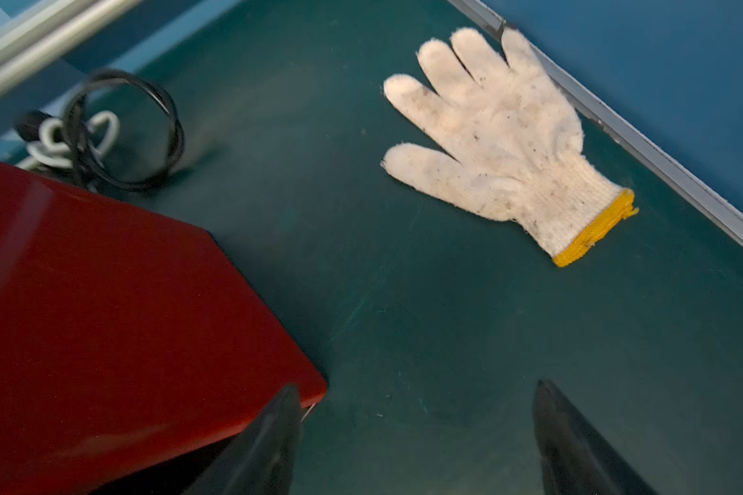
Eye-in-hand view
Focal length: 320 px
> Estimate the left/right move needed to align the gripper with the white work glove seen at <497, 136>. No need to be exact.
7 cm to the right.
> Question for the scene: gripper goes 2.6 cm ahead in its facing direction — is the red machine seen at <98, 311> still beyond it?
Yep.
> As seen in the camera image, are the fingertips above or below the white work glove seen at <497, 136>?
Below.
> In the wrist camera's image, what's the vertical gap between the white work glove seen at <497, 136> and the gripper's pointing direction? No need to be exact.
4 cm up.
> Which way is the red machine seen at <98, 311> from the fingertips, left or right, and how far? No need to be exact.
14 cm to the left.
